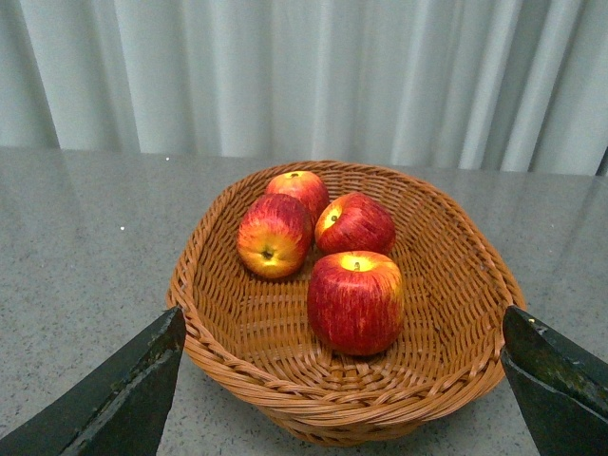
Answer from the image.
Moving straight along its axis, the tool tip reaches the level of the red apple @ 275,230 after 19 centimetres.
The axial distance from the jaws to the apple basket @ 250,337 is 12 centimetres.
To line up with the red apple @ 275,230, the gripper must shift left.
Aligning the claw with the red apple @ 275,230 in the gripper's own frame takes 3 centimetres left and 8 centimetres down.
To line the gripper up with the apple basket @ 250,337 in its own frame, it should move 5 centimetres left and 13 centimetres down.
